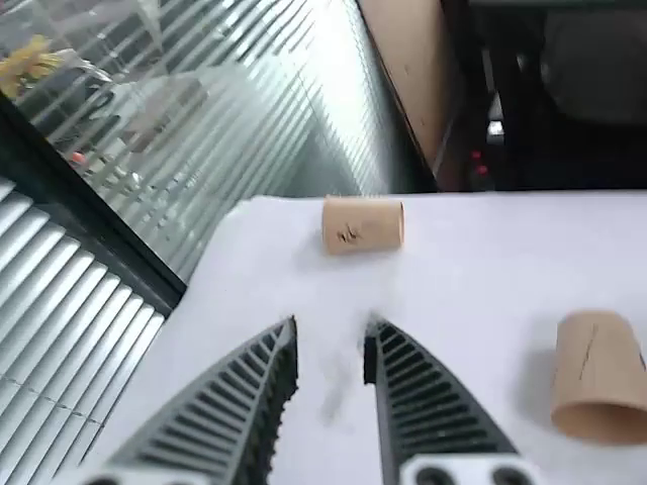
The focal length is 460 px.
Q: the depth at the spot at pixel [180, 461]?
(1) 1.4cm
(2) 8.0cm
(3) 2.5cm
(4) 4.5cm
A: (2)
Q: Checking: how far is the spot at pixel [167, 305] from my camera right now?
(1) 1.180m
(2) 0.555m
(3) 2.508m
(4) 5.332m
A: (2)
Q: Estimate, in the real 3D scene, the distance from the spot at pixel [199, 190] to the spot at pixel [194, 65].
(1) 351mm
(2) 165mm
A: (2)
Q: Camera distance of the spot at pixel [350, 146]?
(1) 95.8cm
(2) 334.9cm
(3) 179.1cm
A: (1)
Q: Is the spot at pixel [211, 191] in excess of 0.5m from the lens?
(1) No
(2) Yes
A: (2)
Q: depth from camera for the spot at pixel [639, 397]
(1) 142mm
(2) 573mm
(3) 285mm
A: (3)
